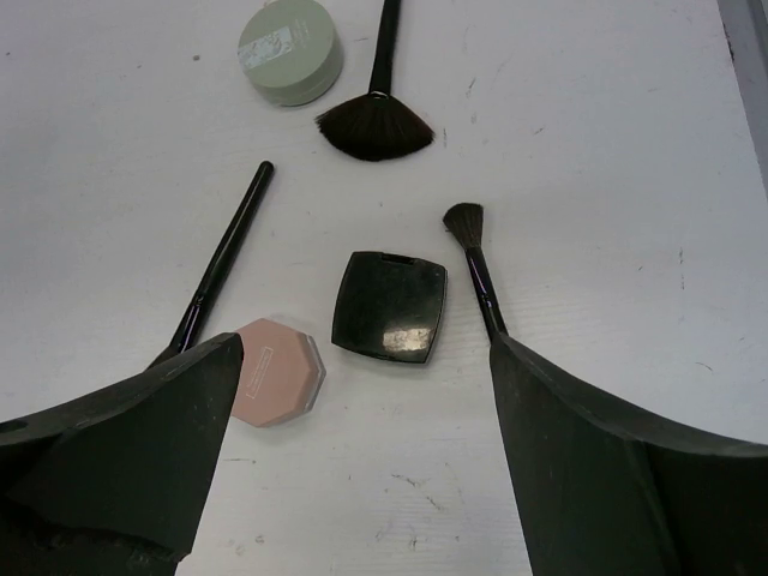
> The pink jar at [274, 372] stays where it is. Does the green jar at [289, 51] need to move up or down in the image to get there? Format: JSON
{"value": "down"}
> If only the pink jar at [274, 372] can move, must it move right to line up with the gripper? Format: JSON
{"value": true}
